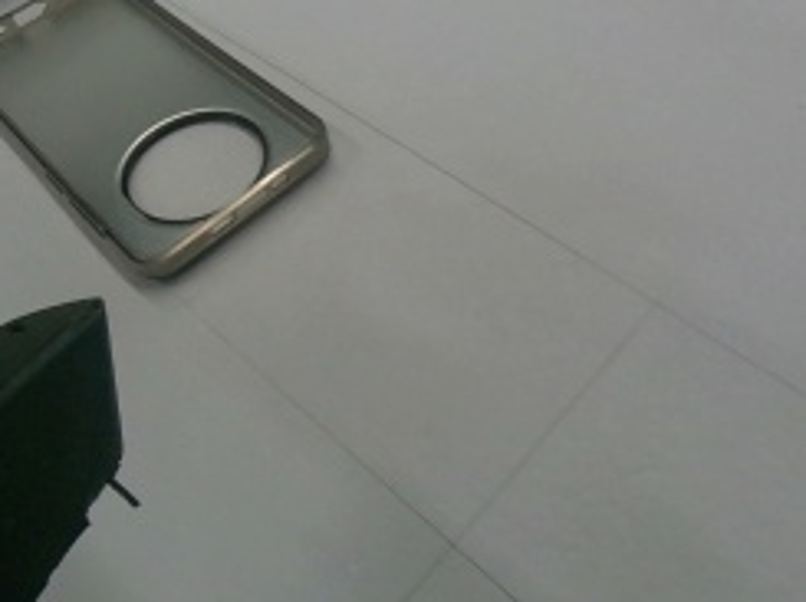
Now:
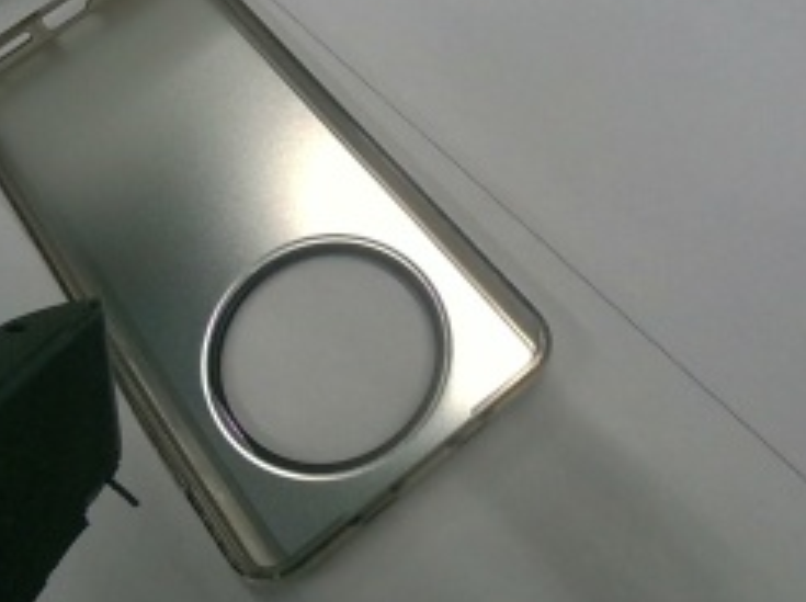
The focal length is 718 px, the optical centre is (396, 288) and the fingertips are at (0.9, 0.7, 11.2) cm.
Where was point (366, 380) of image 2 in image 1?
[220, 177]
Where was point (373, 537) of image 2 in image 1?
[222, 259]
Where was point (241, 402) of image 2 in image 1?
[142, 200]
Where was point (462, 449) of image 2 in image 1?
[278, 200]
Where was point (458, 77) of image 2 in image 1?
[281, 25]
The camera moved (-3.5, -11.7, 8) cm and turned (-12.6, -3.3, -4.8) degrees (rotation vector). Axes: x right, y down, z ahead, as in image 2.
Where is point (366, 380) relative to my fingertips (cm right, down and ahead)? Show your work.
Match in image 1: (220, 177)
Lens distortion: small
Without the rotation = (220, 177) rotated by (12.6, 3.3, 4.8) degrees = (271, -4)
Parallax in y = -4 - 380 = -384 px
Pixels from centre = -4 - 288 = -292 px
Depth = (focal length × move down - pixels from centre × move ahead) / parallax = (718 × (-11.7) - (-292) × 8) / (-384) = (-8400.6 - (-2336)) / (-384) = -6064.6 / (-384) = 15.8 cm
Right of the camera = (x - centre x) × depth / focal length = (366 - 396) × 15.8 / 718 = -0.7 cm
Down from the camera = (y - centre y) × depth / focal length = (380 - 288) × 15.8 / 718 = 2.0 cm
From the fingertips = (right, down, depth) - fingertips = (-0.7, 2.0, 15.8) - (0.9, 0.7, 11.2) = (-1.6, 1.3, 4.6) cm
Between the fingers? no
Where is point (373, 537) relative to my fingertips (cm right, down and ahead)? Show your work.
Match in image 1: (222, 259)
Lens distortion: small
Without the rotation = (222, 259) rotated by (12.6, 3.3, 4.8) degrees = (270, 85)
Parallax in y = 85 - 537 = -452 px
Pixels from centre = 85 - 288 = -203 px
Depth = (focal length × move down - pixels from centre × move ahead) / parallax = (718 × (-11.7) - (-203) × 8) / (-452) = (-8400.6 - (-1624)) / (-452) = -6776.6 / (-452) = 15.0 cm
Right of the camera = (x - centre x) × depth / focal length = (373 - 396) × 15.0 / 718 = -0.5 cm
Down from the camera = (y - centre y) × depth / focal length = (537 - 288) × 15.0 / 718 = 5.2 cm
From the fingertips = (right, down, depth) - fingertips = (-0.5, 5.2, 15.0) - (0.9, 0.7, 11.2) = (-1.4, 4.5, 3.8) cm
Between the fingers? no
